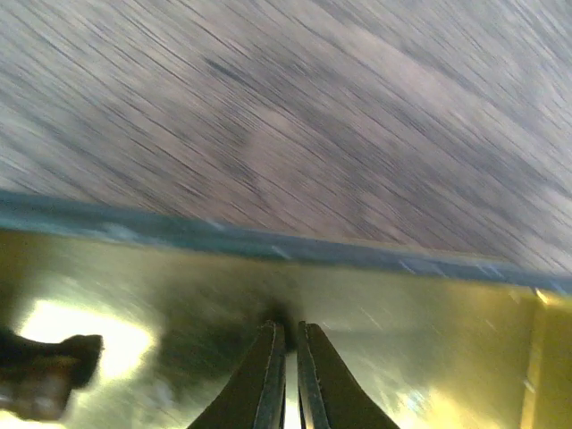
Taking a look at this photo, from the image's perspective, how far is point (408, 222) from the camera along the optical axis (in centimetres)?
11.3

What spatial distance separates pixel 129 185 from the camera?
0.094 metres

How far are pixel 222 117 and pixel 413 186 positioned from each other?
0.063 meters

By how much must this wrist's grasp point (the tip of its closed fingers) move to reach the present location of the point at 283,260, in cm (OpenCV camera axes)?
(-0.2, -2.2, 0.6)

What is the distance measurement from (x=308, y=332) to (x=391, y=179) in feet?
0.182

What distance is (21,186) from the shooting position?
88 mm

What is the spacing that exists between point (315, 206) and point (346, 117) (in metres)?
0.029

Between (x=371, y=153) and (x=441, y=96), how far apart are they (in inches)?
1.27

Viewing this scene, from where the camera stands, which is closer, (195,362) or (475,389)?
(195,362)

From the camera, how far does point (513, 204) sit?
0.400 feet

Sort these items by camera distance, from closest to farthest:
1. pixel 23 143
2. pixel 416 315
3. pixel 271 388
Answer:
1. pixel 271 388
2. pixel 23 143
3. pixel 416 315

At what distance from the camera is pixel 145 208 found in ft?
0.310

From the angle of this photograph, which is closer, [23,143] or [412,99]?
[23,143]

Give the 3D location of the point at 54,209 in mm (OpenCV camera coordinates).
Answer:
(-60, -2, 89)

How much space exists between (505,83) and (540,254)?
2.44 inches

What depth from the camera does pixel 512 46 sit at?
0.398 feet

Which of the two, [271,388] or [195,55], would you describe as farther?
[195,55]

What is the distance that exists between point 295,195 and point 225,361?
5.2 cm

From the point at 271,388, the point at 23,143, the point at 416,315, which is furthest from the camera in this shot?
the point at 416,315

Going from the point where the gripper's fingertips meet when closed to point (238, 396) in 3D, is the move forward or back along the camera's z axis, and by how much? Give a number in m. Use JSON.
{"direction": "back", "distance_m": 0.038}

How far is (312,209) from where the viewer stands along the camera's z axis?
0.105m

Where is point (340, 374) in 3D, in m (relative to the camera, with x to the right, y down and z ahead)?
(0.009, 0.029, 0.064)

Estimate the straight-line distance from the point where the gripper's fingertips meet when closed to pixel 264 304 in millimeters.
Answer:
14

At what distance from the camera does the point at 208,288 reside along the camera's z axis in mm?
97

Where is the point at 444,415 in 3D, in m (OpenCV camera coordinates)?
(0.051, 0.065, 0.115)

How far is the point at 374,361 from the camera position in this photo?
0.108 m

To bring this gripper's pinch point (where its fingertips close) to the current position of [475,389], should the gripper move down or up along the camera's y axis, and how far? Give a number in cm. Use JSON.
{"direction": "down", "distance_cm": 2.3}
